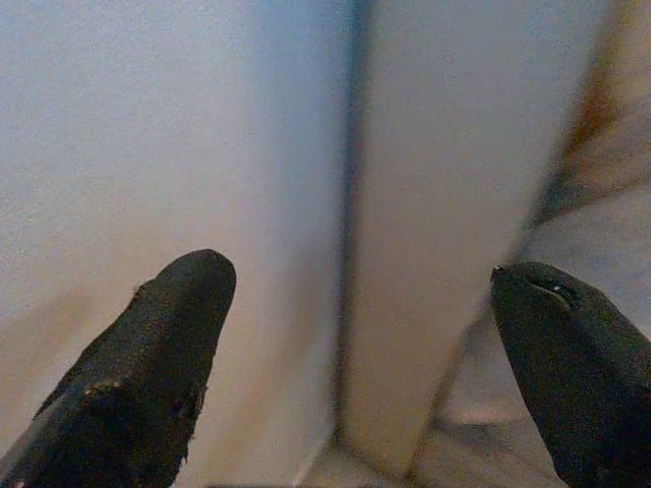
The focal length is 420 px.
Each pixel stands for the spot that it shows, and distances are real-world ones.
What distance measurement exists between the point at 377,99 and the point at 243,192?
12.2 centimetres

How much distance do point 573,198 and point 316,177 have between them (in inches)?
8.02

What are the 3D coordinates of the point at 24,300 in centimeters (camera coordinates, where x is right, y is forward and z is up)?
(-11.2, 15.1, -2.0)

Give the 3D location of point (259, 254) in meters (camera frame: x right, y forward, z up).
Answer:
(-0.048, 0.280, -0.006)

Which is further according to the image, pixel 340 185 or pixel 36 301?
pixel 340 185

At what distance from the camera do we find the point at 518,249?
32.4 centimetres

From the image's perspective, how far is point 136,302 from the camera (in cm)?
7.2

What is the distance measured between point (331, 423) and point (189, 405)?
24.09 inches

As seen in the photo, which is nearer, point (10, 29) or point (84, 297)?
point (10, 29)

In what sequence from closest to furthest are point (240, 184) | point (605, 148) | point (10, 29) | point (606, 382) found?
1. point (606, 382)
2. point (10, 29)
3. point (240, 184)
4. point (605, 148)

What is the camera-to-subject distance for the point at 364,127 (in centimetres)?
31.6

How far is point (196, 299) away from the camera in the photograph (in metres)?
0.078

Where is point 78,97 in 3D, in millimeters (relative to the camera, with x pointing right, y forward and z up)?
(-87, 142, 51)

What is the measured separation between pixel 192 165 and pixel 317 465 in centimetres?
61.7

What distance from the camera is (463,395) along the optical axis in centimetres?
45.3

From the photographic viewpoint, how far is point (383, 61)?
27.1 centimetres

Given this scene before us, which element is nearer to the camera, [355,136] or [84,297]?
[84,297]

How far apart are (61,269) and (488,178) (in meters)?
0.247

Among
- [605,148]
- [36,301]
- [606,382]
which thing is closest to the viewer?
[606,382]

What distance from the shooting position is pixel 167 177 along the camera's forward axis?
188 millimetres

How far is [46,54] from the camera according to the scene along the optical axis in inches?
5.06

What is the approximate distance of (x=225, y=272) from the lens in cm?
9.4

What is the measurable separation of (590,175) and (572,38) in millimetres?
137
